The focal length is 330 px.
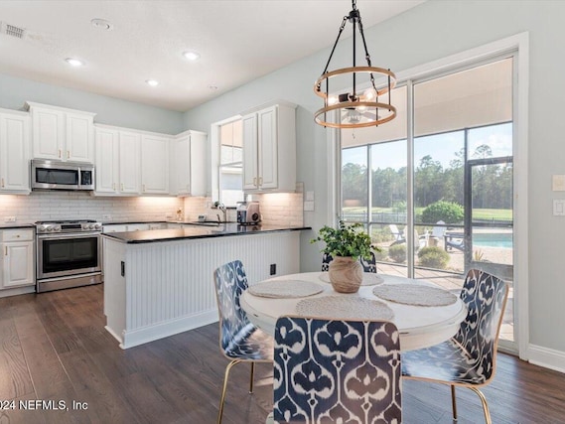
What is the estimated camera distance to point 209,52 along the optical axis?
3.90 meters

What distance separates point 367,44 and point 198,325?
3363 mm

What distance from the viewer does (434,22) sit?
2854mm

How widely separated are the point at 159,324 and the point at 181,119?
456 cm

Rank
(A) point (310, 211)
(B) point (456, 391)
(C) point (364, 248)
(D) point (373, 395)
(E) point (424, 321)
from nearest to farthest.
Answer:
(D) point (373, 395) < (E) point (424, 321) < (C) point (364, 248) < (B) point (456, 391) < (A) point (310, 211)

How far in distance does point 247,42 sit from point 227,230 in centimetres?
210

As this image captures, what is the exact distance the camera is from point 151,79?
480 cm

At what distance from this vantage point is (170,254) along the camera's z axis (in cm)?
308

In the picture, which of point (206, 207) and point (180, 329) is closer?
point (180, 329)

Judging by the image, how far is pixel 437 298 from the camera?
1.57 meters

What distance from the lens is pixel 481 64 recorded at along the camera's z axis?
2.67m

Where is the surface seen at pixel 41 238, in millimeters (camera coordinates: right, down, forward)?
(-3220, 359, 4531)

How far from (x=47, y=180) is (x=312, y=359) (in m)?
5.16

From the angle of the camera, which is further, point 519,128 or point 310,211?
point 310,211

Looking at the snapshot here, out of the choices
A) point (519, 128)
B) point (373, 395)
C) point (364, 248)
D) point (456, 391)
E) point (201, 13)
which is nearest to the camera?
point (373, 395)

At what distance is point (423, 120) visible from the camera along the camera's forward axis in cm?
307

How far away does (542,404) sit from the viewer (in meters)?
1.85

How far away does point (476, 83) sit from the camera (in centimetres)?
274

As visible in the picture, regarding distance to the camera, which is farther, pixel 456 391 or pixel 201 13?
pixel 201 13

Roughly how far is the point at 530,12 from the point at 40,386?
4261mm

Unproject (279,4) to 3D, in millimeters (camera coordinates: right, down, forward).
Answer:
(-23, -1878, 2972)

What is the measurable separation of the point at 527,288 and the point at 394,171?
1.51 metres

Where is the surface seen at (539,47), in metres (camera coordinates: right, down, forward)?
(1.86, -1.19, 2.30)
